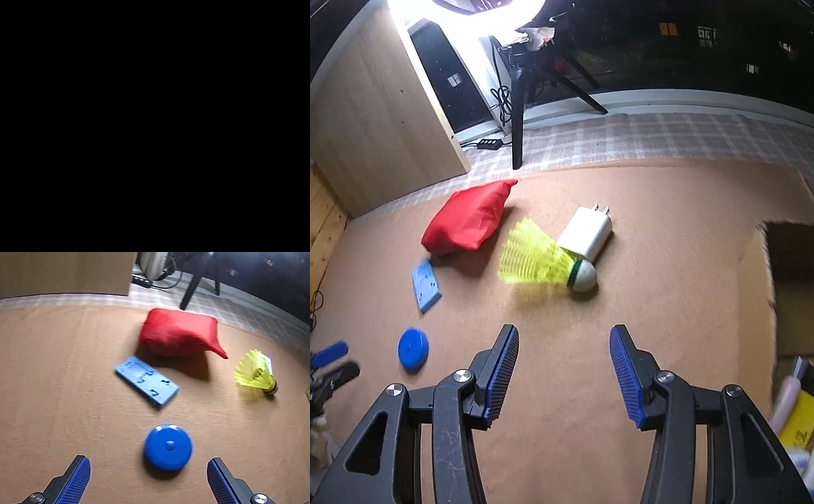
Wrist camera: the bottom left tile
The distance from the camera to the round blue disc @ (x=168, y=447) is 7.1 inches.
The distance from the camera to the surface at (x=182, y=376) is 10.2 inches.
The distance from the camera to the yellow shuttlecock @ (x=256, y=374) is 10.7 inches.
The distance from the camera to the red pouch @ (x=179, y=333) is 9.7 inches.
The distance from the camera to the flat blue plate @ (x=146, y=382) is 9.1 inches.
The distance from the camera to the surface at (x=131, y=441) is 7.4 inches.
